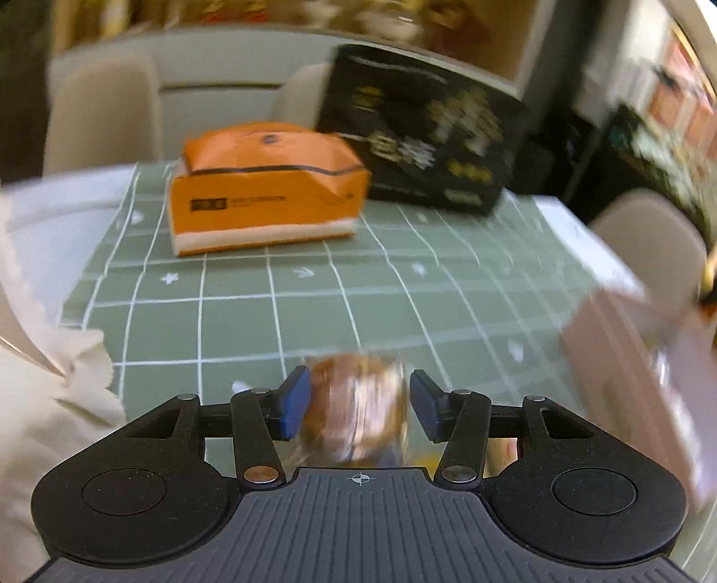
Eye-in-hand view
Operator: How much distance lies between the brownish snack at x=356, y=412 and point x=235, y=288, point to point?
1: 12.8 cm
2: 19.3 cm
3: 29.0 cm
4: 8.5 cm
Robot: 1: 12.8 cm
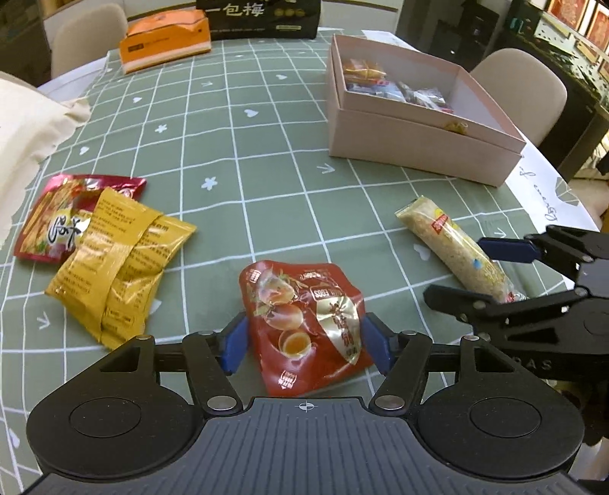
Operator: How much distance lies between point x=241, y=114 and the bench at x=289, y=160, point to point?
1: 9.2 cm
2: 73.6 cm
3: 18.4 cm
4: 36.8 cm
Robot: 1: 9.2 cm
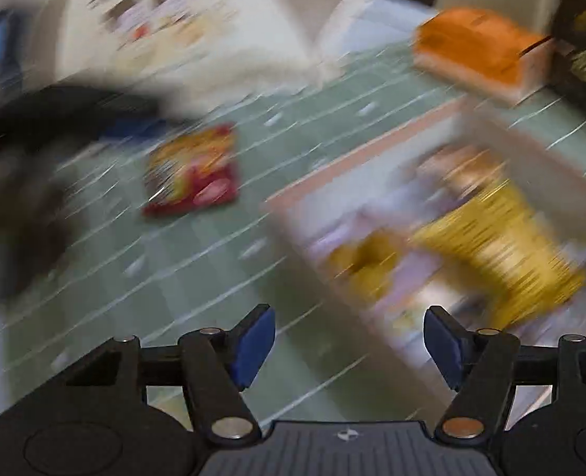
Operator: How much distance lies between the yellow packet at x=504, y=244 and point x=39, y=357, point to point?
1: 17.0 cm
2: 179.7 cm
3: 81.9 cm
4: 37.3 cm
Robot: 4: 37.3 cm
